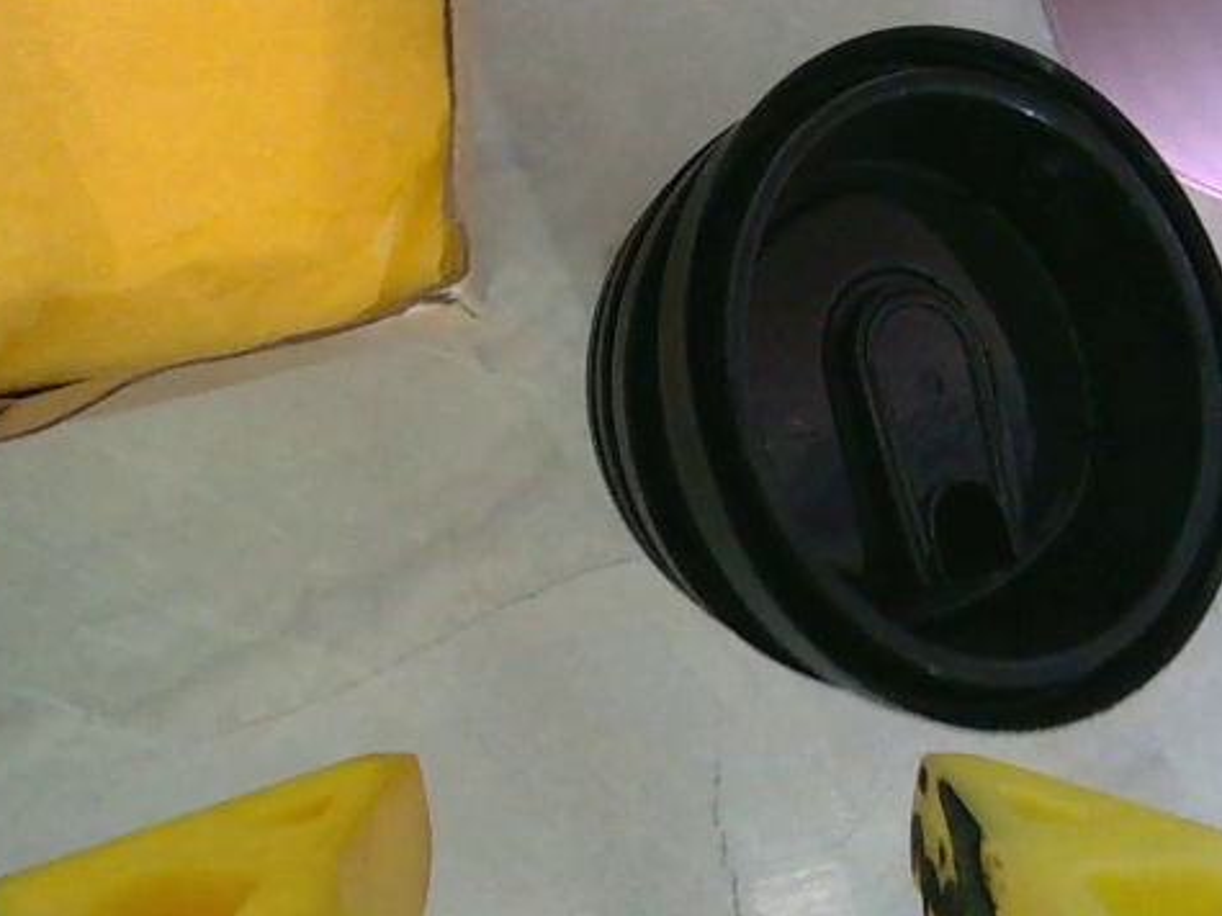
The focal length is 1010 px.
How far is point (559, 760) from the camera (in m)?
0.187
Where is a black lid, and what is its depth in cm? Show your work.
Position in the image: (919, 384)
Opposite edges: (722, 619), (1167, 173)
Size in the image = √((1167 − 722)² + (619 − 173)²) = 630 px
Actual size ≈ 9.1 cm
Distance from the camera = focal length × actual size / size in the image = 1010 × 9.1 / 630 = 14.6 cm
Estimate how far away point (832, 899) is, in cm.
19.7
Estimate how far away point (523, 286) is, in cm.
17.9
